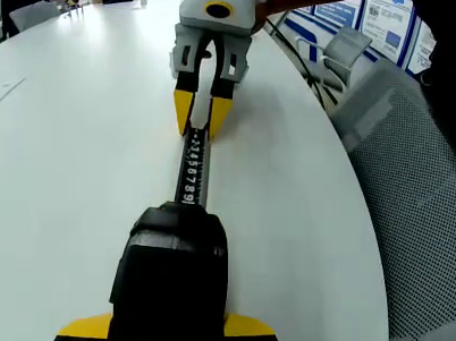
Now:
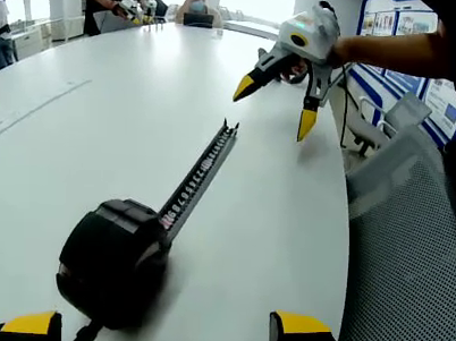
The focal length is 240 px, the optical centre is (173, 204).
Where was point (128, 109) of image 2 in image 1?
[80, 95]
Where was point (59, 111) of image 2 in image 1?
[2, 119]
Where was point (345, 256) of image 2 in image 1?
[357, 197]
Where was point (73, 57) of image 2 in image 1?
out of view
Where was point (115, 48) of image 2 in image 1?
[40, 40]
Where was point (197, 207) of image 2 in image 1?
[207, 185]
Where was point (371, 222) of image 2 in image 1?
[364, 159]
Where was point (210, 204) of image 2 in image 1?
[218, 178]
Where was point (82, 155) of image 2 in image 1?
[47, 161]
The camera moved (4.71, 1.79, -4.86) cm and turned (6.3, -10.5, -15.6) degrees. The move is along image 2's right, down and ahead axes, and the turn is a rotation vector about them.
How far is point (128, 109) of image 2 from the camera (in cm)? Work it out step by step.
In image 1: (80, 95)
Lens distortion: too large to triangulate
Estimated depth ≈ 41.7 cm
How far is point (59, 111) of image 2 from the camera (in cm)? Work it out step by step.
In image 1: (2, 119)
Lens distortion: too large to triangulate
Estimated depth ≈ 41.1 cm
